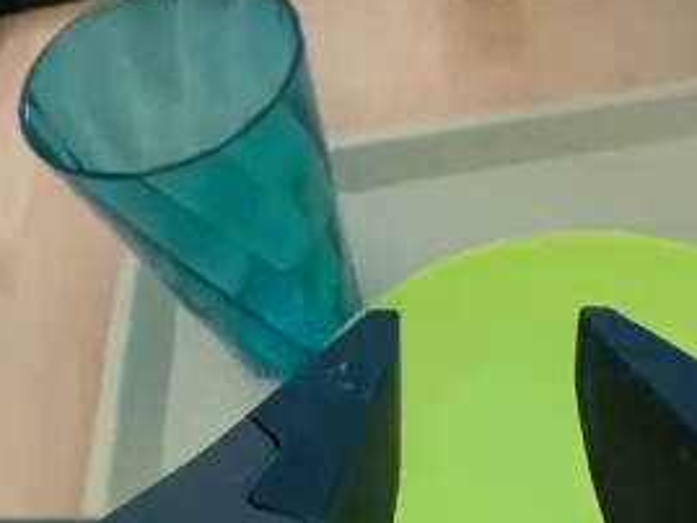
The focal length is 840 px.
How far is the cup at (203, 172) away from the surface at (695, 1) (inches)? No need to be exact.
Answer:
13 in
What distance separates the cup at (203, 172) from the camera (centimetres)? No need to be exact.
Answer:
25 cm
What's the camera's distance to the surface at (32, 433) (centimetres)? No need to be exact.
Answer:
38 cm
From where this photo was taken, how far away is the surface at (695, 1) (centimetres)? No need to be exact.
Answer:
44 cm
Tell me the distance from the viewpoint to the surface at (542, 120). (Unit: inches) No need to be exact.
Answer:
15 in
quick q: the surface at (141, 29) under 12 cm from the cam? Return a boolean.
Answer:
False
